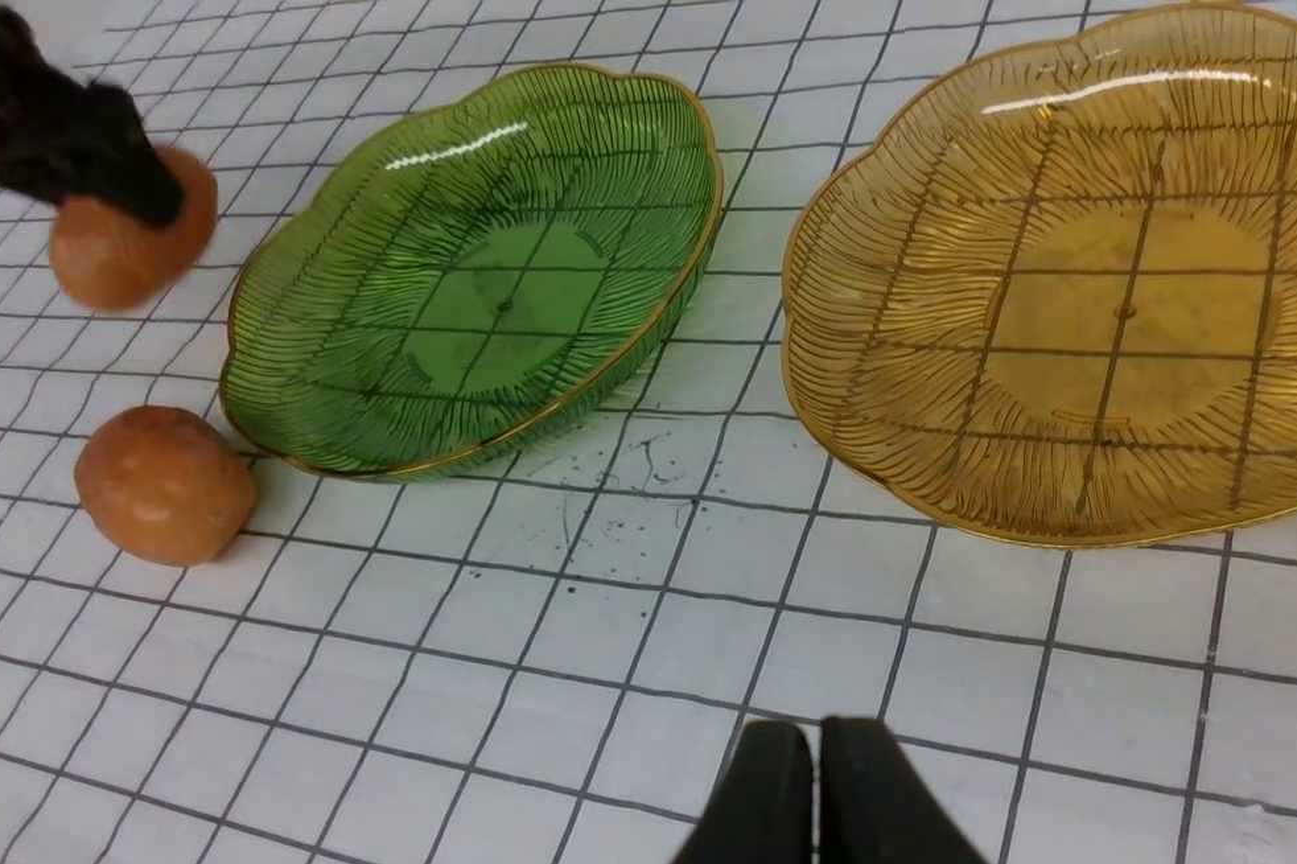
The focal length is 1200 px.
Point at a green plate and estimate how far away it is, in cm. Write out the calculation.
Location: (466, 292)
Edge pixels: (219, 387), (721, 170)
Apparent size = sqrt((721 - 219)^2 + (387 - 170)^2) = 547 px
Real size ≈ 24.6 cm
Distance = focal length * real size / apparent size = 1200 * 24.6 / 547 = 54.0 cm
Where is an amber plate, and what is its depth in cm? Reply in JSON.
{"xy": [1160, 268], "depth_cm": 44.9}
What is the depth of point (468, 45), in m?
0.72
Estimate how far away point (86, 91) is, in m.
0.50
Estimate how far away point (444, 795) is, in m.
0.43
